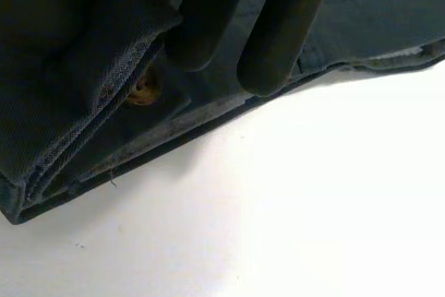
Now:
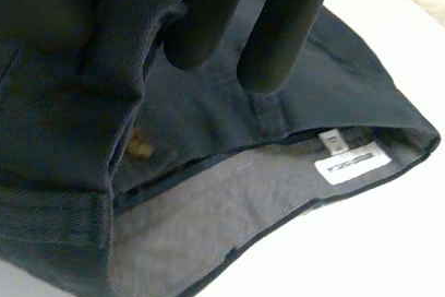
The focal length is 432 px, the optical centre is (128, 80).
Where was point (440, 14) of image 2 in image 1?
out of view
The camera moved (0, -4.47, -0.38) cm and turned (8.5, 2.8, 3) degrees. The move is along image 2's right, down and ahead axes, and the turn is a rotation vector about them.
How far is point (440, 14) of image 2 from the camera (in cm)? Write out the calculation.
In image 1: out of view, so can't triangulate
Depth ≈ 59.3 cm
